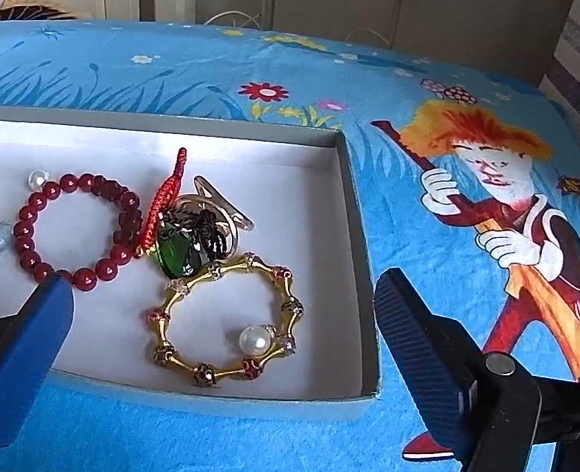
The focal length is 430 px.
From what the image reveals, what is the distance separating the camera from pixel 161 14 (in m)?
0.716

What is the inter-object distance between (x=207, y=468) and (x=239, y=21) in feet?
2.592

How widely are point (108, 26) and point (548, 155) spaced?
0.485 metres

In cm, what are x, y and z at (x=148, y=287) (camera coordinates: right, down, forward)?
(-7.0, 2.7, 20.4)

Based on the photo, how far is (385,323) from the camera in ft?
0.362

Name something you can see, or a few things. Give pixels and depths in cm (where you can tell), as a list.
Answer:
- red bead bracelet (83, 183)
- shallow white tray (222, 389)
- green stone (179, 252): 20.6 cm
- red cord (168, 200)

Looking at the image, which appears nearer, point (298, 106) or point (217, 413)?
point (217, 413)

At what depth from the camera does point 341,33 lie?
728mm

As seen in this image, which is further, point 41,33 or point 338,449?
point 41,33

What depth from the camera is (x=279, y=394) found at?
0.179 m

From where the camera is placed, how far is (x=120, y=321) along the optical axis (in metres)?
0.189

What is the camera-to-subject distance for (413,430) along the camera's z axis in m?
0.176

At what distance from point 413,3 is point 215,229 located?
0.652 meters

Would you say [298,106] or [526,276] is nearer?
[526,276]

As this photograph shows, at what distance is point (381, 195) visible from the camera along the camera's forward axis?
0.277m

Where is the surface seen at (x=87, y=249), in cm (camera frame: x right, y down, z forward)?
(-10.8, 1.0, 21.2)

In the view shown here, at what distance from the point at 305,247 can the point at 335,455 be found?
4.45 inches

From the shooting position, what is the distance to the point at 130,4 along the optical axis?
731 mm
